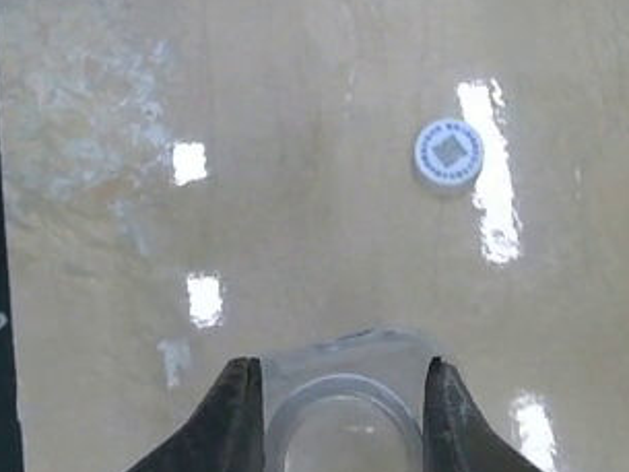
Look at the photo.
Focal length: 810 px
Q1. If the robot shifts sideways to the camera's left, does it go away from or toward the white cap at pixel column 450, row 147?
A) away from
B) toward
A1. A

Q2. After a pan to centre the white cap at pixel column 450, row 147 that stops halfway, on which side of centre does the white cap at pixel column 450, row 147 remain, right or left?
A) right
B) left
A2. A

